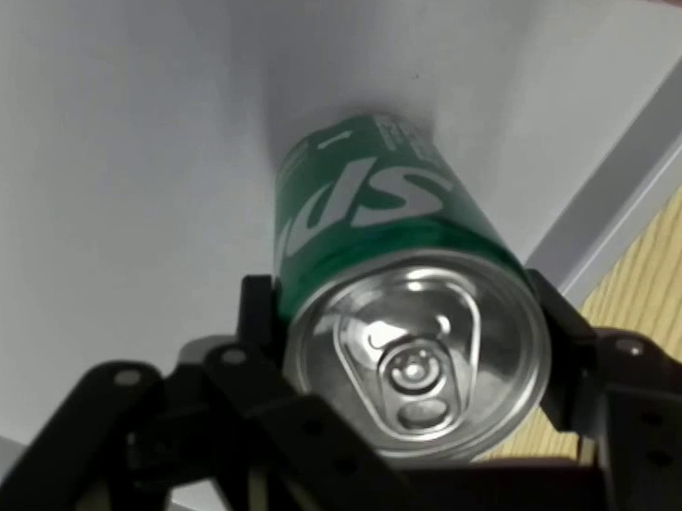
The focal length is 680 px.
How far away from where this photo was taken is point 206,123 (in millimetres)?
233

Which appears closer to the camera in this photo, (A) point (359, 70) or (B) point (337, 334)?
(B) point (337, 334)

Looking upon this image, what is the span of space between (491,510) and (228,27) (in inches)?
7.05

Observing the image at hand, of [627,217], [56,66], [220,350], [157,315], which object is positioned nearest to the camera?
[220,350]

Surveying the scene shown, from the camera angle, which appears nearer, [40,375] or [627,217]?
[627,217]

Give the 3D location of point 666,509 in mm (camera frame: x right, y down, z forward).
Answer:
(36, 28, 81)

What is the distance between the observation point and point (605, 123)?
247 mm

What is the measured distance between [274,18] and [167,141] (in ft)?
0.186

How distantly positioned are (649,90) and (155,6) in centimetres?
16.9

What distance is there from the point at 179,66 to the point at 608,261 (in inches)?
6.52

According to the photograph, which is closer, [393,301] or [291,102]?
[393,301]

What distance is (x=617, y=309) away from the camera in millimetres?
283

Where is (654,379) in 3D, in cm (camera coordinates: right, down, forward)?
(5.2, 2.1, 12.0)

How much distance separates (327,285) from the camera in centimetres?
13.6

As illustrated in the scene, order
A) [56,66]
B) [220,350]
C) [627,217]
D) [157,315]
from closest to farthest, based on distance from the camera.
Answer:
1. [220,350]
2. [56,66]
3. [627,217]
4. [157,315]

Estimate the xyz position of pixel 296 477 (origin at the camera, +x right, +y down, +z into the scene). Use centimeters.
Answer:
(-0.6, 2.8, 8.4)

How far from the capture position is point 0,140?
0.751 feet

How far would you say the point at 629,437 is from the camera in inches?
3.70

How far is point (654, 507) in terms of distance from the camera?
0.081 m

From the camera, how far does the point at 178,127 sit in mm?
233

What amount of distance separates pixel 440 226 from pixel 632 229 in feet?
0.440

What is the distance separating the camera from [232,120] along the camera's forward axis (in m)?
0.234

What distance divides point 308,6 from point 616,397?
6.41 inches
